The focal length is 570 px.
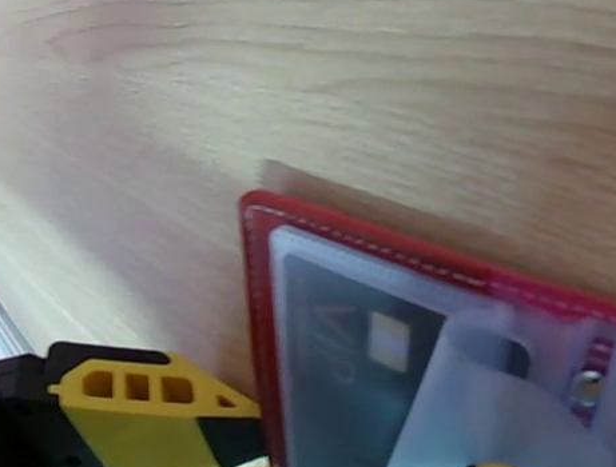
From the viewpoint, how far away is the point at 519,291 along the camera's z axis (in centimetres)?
8.3

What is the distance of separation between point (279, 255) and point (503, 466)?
0.197 ft

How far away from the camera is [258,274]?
12.6 cm

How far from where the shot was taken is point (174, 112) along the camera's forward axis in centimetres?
14.6

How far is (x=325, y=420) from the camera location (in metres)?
0.123

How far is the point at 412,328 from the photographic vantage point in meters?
0.096

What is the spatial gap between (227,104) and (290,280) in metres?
0.044

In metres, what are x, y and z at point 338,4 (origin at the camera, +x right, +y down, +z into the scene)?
(0.005, -0.042, 0.097)

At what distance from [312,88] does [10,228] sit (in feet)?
1.002

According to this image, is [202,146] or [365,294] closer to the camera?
[365,294]

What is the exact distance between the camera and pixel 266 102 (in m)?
0.119

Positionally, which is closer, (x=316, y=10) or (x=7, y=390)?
(x=316, y=10)

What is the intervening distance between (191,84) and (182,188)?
0.100 ft

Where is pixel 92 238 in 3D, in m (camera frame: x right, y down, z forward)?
(-0.088, 0.002, 0.217)

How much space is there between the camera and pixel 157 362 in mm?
163

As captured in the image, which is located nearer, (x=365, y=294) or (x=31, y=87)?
(x=365, y=294)

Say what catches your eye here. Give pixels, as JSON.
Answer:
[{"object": "loose clear sleeve", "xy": [483, 420]}]

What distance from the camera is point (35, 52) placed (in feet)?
0.708
